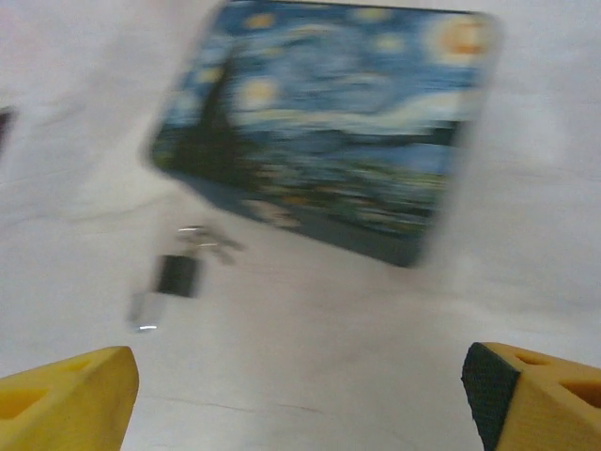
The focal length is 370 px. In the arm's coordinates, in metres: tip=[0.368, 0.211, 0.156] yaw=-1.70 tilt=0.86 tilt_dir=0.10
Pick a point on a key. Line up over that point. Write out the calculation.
Key: at (211, 242)
Going straight down, the gripper lands at: (361, 368)
Offset right in the image ~ -0.105 m
Offset up in the image ~ 0.088 m
Image right, in the arm's axes = (cos(yaw), sin(yaw)) = (cos(-1.70), sin(-1.70)) = (-0.129, -0.992)
Image up, in the arm's axes = (-sin(yaw), cos(yaw)) = (0.992, -0.129)
Move = offset right * image right + offset up * image up = -0.105 * (-0.129, -0.992) + 0.088 * (0.992, -0.129) = (0.101, 0.093) m
Target = tip + move = (0.368, 0.211) + (0.101, 0.093) = (0.469, 0.304) m
Length of the move = sqrt(0.101**2 + 0.093**2) = 0.137 m
Already lined up (within 0.02 m)? 0.137 >= 0.02, so no
